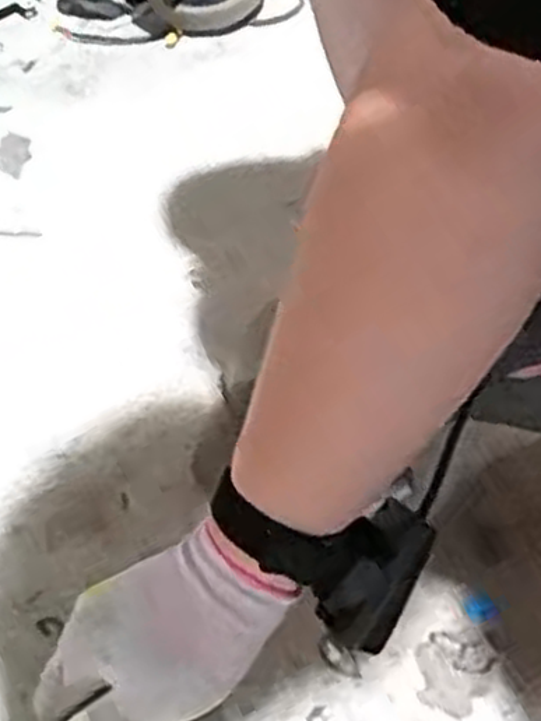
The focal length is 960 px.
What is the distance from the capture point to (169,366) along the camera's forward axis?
814 millimetres

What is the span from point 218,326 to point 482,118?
0.503m

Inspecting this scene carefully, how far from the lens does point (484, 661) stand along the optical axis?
26.41 inches

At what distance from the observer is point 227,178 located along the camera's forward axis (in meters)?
0.955

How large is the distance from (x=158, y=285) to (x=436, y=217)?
0.515m

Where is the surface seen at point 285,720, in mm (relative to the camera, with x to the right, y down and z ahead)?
(8, 229, 646)

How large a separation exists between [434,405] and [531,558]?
1.100 ft

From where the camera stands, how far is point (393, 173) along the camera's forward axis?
384mm

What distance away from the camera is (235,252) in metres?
0.890

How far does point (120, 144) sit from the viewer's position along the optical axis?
97.2 cm

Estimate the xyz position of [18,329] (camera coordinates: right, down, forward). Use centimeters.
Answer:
(-22.2, -2.9, 83.2)

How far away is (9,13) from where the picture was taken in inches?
42.02

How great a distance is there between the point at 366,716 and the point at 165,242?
1.481 feet

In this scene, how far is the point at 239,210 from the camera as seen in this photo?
0.924 metres

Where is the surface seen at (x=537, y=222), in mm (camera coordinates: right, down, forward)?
(103, -55, 379)

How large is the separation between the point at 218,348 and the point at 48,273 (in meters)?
0.182

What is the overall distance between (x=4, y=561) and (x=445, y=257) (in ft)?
1.472

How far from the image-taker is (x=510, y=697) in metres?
0.660
